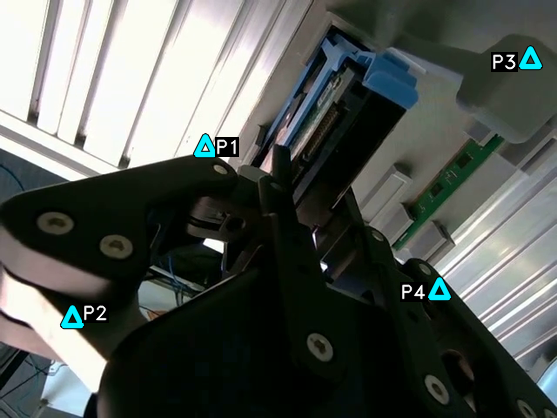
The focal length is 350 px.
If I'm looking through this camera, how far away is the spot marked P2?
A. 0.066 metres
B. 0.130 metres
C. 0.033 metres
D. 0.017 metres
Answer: A.
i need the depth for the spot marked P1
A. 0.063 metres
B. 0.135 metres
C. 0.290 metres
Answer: C.
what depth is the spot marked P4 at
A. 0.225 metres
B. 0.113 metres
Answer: B.
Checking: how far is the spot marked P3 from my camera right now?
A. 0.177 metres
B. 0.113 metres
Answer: B.
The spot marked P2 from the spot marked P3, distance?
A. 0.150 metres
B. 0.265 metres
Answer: A.
